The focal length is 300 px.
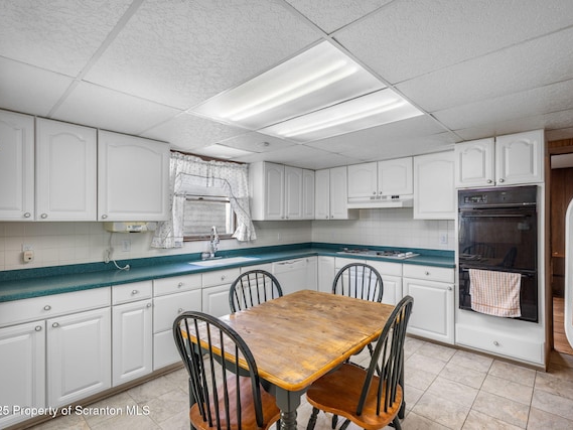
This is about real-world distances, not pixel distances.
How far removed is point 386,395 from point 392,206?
2.58 metres

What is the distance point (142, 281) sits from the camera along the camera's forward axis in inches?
99.7

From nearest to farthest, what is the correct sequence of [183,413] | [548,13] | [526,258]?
[548,13] < [183,413] < [526,258]

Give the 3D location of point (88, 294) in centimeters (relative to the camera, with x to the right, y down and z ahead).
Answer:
(-146, 59, 225)

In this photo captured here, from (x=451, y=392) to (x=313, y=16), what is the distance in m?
2.73

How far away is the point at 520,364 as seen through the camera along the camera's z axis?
2698mm

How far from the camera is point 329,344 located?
4.99ft

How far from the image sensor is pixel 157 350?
103 inches

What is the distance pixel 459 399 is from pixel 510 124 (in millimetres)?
2200

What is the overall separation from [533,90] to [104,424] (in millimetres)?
3489

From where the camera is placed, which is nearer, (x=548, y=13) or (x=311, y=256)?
(x=548, y=13)

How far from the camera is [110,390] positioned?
2.37 metres

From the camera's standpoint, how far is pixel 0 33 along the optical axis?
1.28m

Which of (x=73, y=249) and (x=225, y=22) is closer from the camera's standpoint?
(x=225, y=22)

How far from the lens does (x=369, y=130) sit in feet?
8.60

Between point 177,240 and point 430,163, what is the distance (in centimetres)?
297

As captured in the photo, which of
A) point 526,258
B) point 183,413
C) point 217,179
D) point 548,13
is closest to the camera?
point 548,13

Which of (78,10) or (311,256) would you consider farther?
(311,256)

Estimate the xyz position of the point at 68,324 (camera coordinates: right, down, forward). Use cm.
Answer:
(-154, 78, 216)

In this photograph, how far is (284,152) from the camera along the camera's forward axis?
11.4 feet

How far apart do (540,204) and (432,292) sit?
1275 mm

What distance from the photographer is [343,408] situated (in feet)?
4.86

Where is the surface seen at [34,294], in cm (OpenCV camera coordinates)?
(-166, 53, 203)
